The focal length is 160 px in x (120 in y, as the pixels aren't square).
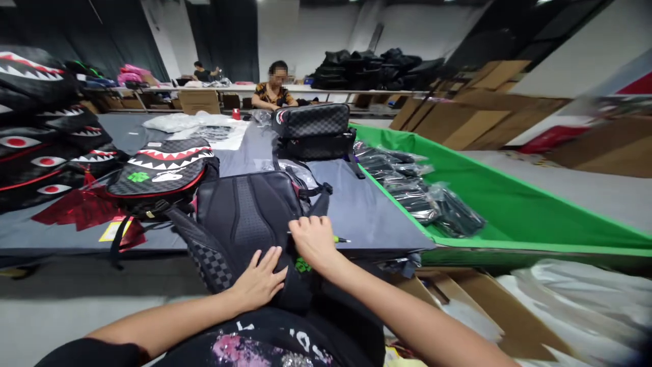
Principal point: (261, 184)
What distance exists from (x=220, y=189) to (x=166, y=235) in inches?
10.38

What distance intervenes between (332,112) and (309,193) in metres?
0.523

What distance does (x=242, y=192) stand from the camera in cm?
47.3

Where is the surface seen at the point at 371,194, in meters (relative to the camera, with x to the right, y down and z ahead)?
(0.448, 0.056, 0.655)

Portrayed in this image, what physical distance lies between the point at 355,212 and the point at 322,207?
22.1 cm

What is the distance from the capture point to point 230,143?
1094 mm

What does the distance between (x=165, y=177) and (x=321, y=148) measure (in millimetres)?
752

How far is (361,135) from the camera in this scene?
1996 millimetres

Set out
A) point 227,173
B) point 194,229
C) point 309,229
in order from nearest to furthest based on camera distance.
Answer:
1. point 309,229
2. point 194,229
3. point 227,173

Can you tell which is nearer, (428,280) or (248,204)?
(248,204)

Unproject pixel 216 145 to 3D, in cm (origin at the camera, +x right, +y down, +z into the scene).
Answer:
(-29.0, -33.9, 105.5)

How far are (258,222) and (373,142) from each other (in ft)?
7.082

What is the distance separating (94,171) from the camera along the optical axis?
2.417 feet

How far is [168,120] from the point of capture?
129.3 cm

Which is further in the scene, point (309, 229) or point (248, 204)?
point (248, 204)

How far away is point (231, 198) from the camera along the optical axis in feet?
1.530

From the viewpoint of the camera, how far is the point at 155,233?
1.706ft

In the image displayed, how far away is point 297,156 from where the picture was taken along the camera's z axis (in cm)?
83.0

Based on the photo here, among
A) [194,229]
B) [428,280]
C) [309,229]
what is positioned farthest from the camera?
[428,280]

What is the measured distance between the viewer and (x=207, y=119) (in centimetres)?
144.3

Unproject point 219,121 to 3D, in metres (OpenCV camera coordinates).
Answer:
(-0.380, -0.752, 1.455)

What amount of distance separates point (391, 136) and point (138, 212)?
252.0cm
